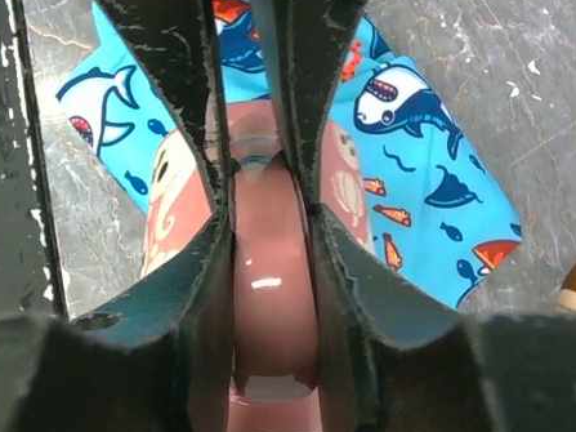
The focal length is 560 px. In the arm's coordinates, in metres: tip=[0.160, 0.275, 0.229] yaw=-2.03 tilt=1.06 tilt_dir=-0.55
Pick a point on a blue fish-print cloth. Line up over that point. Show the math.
Blue fish-print cloth: pixel (428, 181)
Going straight down, the gripper lands at: (273, 214)
Offset right in the picture ≈ 0.120 m
Offset up in the picture ≈ 0.030 m
Picture right, in the arm's axes = (cos(yaw), sin(yaw)) = (cos(-2.03), sin(-2.03)) = (-0.443, -0.896)
Picture up, in the arm's axes = (-sin(yaw), cos(yaw)) = (0.896, -0.443)
Move = offset right * picture right + offset up * picture up = 0.120 * (-0.443, -0.896) + 0.030 * (0.896, -0.443) = (-0.026, -0.121) m
Goal = tip + move = (0.160, 0.275) + (-0.026, -0.121) = (0.134, 0.154) m
Distance to move = sqrt((-0.026)^2 + (-0.121)^2) = 0.124 m
Lined up to begin with (within 0.02 m)? 0.124 >= 0.02, so no
